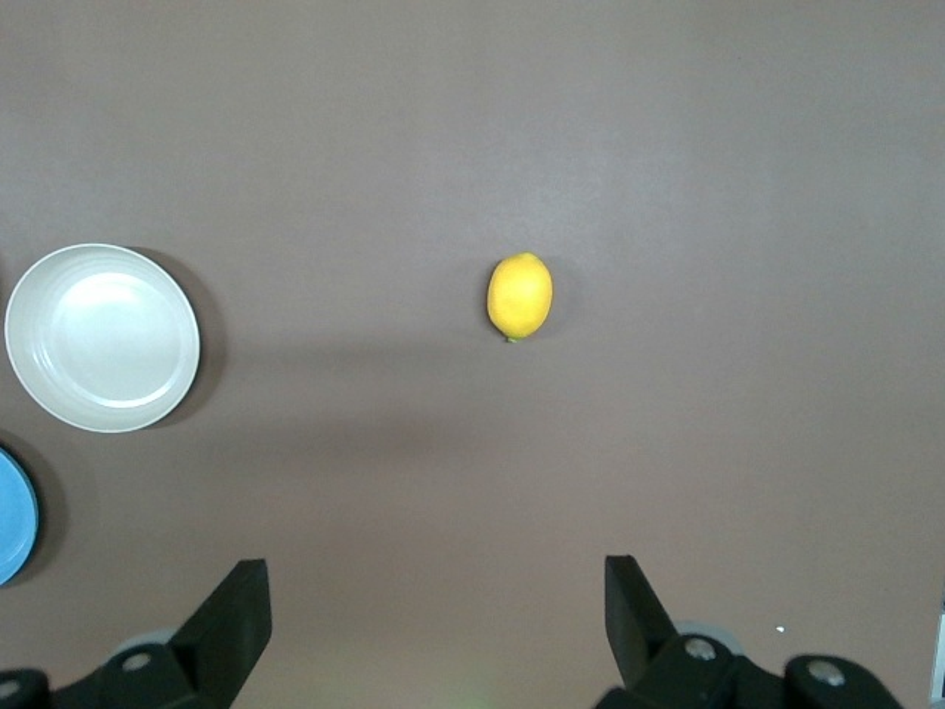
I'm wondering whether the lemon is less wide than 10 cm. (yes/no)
Yes.
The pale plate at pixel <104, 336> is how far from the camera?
Roughly 58.9 cm.
